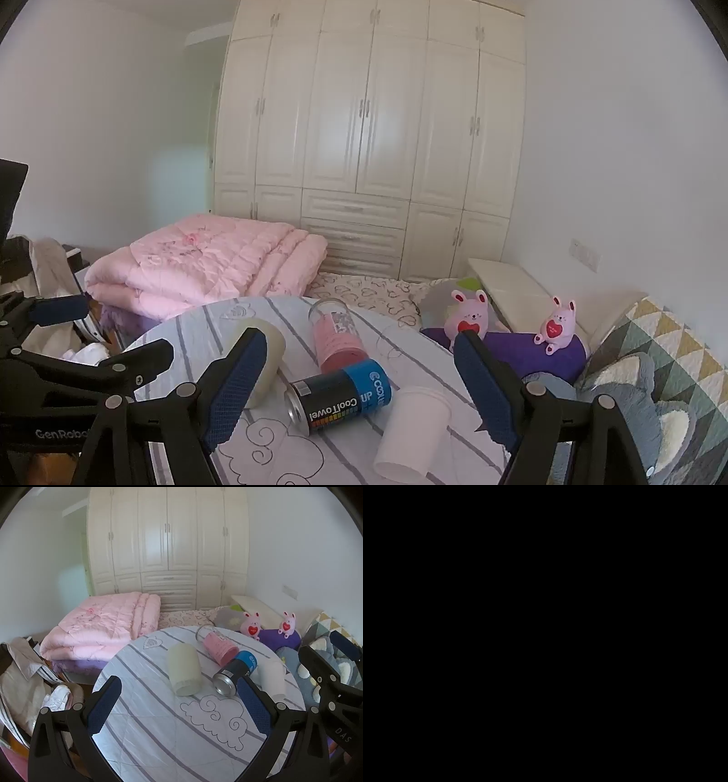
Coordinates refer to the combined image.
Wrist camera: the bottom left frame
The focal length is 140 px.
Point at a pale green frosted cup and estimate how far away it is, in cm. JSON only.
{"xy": [184, 669], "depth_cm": 27.8}
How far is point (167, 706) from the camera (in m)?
0.264
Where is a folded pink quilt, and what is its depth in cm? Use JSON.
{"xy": [102, 632], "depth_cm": 79.2}
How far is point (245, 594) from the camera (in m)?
1.929
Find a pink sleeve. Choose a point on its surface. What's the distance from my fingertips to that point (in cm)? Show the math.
Where the fingertips would meet: pixel (178, 672), depth ≈ 13.1 cm
Pink sleeve: pixel (215, 645), depth ≈ 35.3 cm
Forward = object depth - fingertip depth = 35.3 - 13.1 = 22.2 cm
Right of the fingertips ≈ 9.7 cm
Down from the fingertips ≈ -0.9 cm
Straight-line distance = √(forward² + right² + down²) = √(22.2² + 9.7² + (-0.9)²) = 24.2 cm
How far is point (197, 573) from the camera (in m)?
1.793
